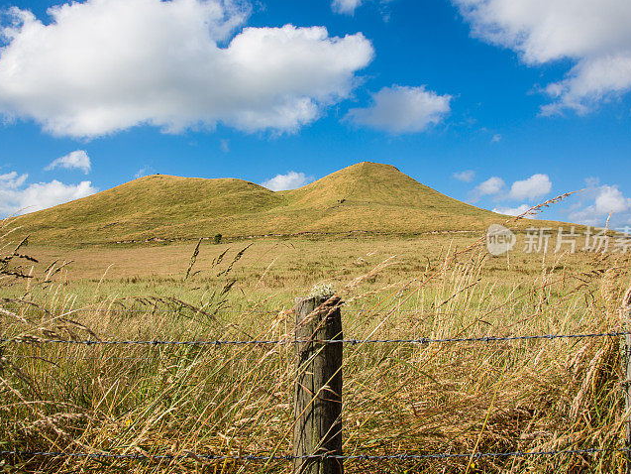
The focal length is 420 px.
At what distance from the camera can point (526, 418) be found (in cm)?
286

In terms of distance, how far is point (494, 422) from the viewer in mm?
2771

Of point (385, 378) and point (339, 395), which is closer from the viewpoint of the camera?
point (339, 395)

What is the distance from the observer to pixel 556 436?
2.44 metres

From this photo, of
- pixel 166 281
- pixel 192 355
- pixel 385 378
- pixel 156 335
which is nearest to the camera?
pixel 385 378

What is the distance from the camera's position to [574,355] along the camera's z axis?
2.69m

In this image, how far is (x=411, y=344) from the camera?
4.30 metres

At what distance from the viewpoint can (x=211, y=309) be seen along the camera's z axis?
197 inches

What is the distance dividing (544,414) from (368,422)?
118 cm

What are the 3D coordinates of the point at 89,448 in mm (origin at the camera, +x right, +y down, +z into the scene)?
(-1198, 1123, 2227)

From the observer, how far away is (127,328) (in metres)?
5.51

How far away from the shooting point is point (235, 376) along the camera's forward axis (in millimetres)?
3445

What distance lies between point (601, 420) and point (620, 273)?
4.74 feet

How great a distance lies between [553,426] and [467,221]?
3030 inches

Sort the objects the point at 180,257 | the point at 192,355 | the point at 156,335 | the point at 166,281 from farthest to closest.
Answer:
the point at 180,257
the point at 166,281
the point at 156,335
the point at 192,355

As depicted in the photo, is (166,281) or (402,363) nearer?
(402,363)

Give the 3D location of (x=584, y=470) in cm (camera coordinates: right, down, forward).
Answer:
(156, 135, 246)

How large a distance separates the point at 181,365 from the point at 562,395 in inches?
102

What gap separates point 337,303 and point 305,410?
1.73 ft

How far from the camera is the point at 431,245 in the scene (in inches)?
1653

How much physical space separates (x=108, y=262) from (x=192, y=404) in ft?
123

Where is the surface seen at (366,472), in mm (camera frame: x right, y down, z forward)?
(300, 1402, 2520)

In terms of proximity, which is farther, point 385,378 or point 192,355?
point 192,355
